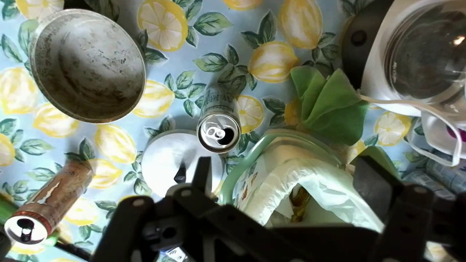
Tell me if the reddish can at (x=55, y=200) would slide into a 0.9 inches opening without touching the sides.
no
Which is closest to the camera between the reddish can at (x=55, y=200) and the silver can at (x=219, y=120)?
silver can
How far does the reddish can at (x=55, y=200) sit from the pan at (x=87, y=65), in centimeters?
21.7
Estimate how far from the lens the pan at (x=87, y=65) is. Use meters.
0.433
